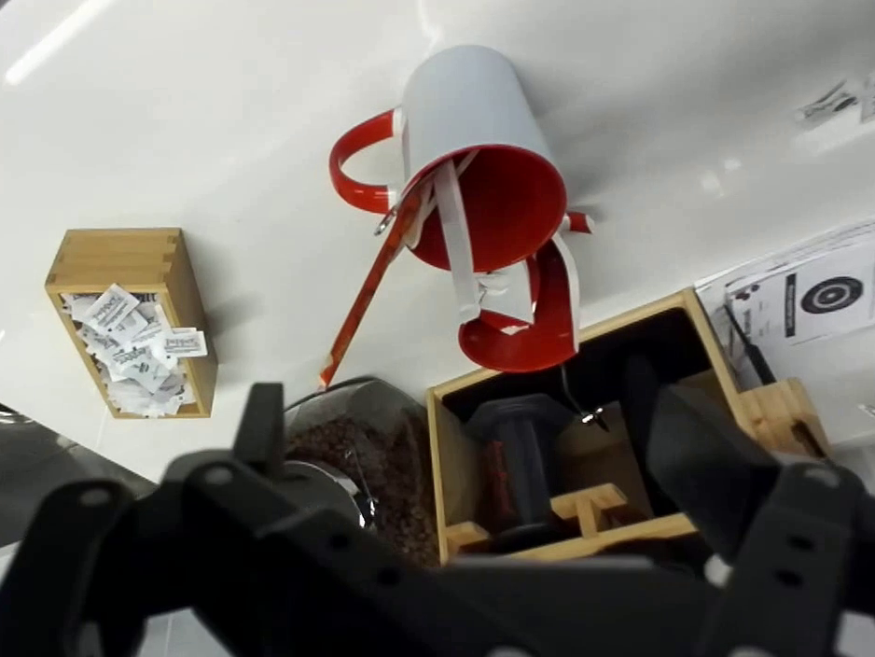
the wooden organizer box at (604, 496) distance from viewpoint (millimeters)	524
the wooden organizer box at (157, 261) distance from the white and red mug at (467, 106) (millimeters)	253
